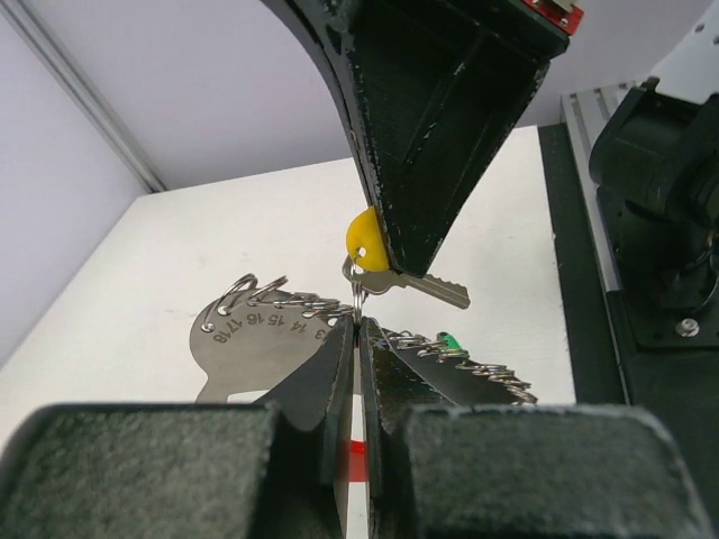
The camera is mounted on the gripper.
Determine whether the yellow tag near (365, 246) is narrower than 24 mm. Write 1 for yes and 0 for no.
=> 1
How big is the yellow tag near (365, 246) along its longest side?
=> 20 mm
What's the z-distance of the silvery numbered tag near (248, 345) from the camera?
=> 142 mm
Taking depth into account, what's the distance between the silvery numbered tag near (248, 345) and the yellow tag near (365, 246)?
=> 51 mm
